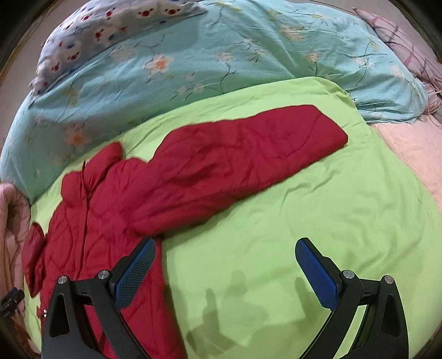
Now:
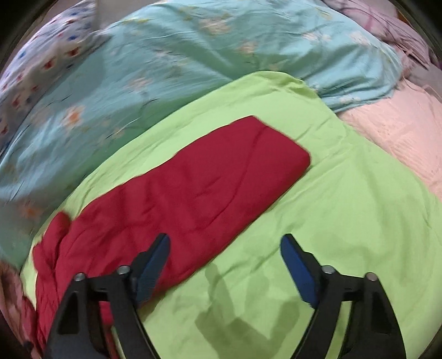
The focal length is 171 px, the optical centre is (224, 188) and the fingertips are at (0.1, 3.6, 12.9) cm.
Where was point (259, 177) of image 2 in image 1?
[317, 139]
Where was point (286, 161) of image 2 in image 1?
[335, 136]
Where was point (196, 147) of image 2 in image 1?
[273, 113]
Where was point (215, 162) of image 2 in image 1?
[289, 124]
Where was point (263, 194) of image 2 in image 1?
[319, 149]
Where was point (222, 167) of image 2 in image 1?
[294, 128]
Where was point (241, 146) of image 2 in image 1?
[306, 119]
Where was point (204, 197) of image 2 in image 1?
[283, 141]
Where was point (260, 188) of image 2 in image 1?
[318, 145]
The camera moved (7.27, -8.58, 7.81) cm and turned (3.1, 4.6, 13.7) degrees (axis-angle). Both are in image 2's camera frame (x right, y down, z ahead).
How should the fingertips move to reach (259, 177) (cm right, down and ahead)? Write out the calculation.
Match in image 1: (317, 139)
Lens distortion: too large to triangulate
Estimated depth ≈ 17.8 cm
Right of the camera = (x - centre x) * depth / focal length = (259 - 224) * 17.8 / 171 = 3.6 cm
Down from the camera = (y - centre y) * depth / focal length = (177 - 188) * 17.8 / 171 = -1.1 cm
Offset = (right, down, depth) - fingertips = (3.6, -1.1, 17.8) - (0.1, 3.6, 12.9) = (3.5, -4.7, 4.9) cm
If I closed now, would that point be between the fingertips? no
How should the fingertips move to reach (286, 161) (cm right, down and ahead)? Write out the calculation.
Match in image 1: (335, 136)
Lens distortion: too large to triangulate
Estimated depth ≈ 17.9 cm
Right of the camera ≈ 6.9 cm
Down from the camera ≈ -3.0 cm
Offset = (right, down, depth) - fingertips = (6.9, -3.0, 17.9) - (0.1, 3.6, 12.9) = (6.8, -6.6, 5.0) cm
If I closed now, would that point be between the fingertips? no
